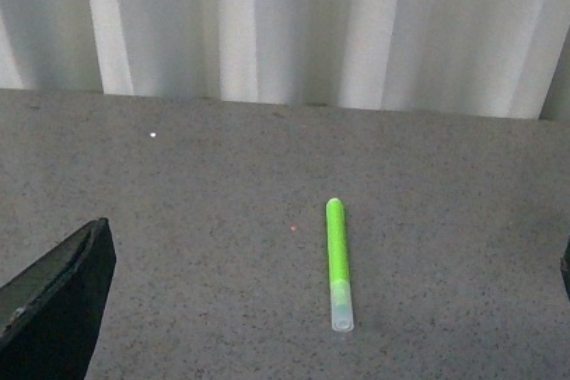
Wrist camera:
In this wrist-cam shot, is the green marker at x=336, y=247 on the left or the right side of the fingers?

right

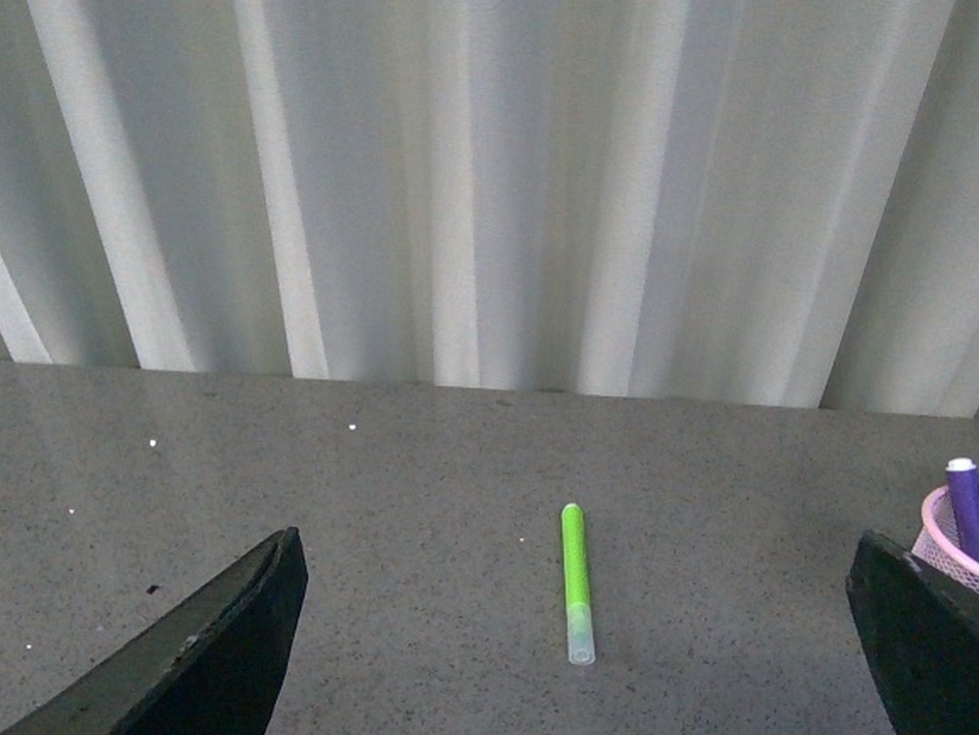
In this wrist-cam shot, is the green marker at x=580, y=617 on the left or the right side of the fingers?

right

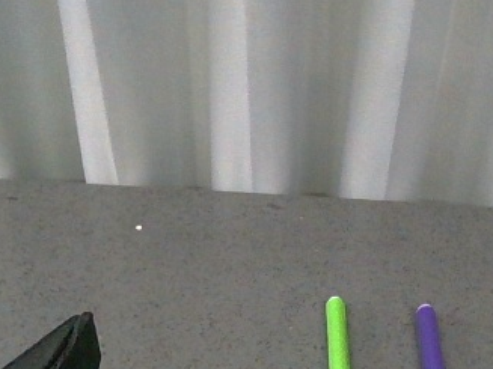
In this wrist-cam shot, is the purple pen at x=433, y=366 on the left or the right side of the fingers?

right

